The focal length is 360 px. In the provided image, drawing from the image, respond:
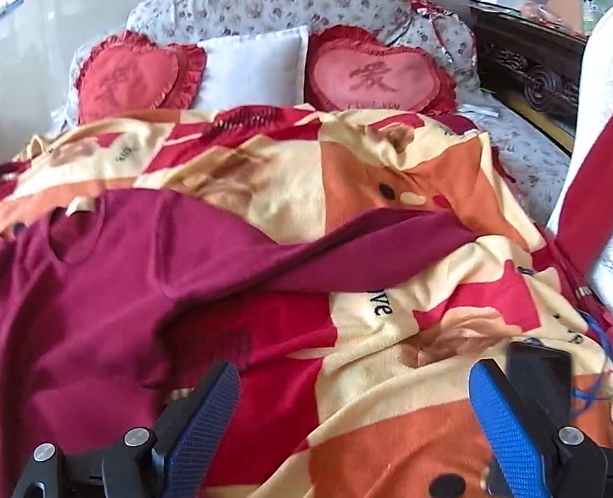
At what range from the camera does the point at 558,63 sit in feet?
2.434

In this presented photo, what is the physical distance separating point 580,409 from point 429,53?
3.354 ft

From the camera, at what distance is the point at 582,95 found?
36.3 centimetres

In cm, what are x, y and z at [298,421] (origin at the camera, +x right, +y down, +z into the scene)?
(-0.9, 13.7, 26.1)

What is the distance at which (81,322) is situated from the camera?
327mm

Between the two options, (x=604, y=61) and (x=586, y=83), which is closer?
(x=604, y=61)

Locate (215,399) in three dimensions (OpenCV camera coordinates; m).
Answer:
(-0.027, 0.043, 0.094)

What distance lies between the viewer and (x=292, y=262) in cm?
33.2

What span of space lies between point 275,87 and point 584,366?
2.859ft

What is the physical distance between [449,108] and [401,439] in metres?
0.846

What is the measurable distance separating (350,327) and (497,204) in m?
0.321

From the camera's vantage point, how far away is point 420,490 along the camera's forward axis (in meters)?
0.220

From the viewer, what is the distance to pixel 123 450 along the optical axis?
66 mm

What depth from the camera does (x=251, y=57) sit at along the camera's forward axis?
0.828 m

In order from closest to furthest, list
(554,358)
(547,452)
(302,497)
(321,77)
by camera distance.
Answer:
(547,452) → (302,497) → (554,358) → (321,77)

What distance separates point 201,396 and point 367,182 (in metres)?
0.419

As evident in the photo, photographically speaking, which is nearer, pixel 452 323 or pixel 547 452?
pixel 547 452

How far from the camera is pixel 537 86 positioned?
872mm

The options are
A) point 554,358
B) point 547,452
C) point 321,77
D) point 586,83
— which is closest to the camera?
point 547,452

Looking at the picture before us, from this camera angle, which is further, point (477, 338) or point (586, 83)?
point (586, 83)

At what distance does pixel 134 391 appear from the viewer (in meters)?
0.261

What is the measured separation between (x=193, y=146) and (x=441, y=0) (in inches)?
47.56

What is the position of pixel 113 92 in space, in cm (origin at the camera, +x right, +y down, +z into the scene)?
(-53.0, -41.9, 79.3)
